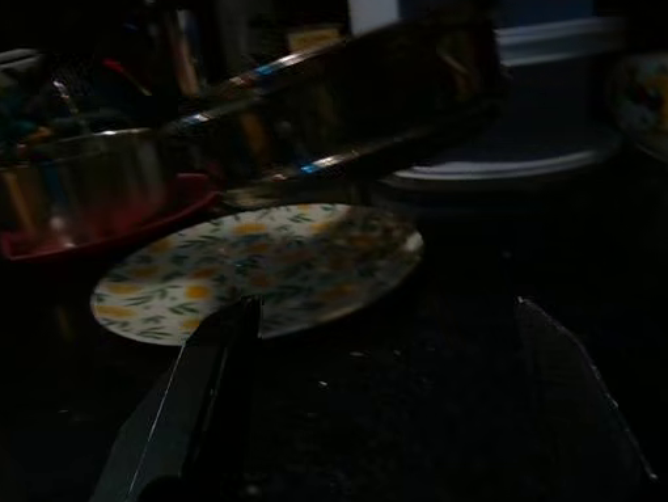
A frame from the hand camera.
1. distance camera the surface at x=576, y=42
That's 36.6 centimeters.
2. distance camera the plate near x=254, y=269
That's 31.8 centimeters.
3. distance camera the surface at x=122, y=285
That's 31.7 centimeters.
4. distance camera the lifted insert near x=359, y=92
That's 19.5 centimeters.
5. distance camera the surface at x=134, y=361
That's 24.7 centimeters.
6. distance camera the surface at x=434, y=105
That's 19.9 centimeters.
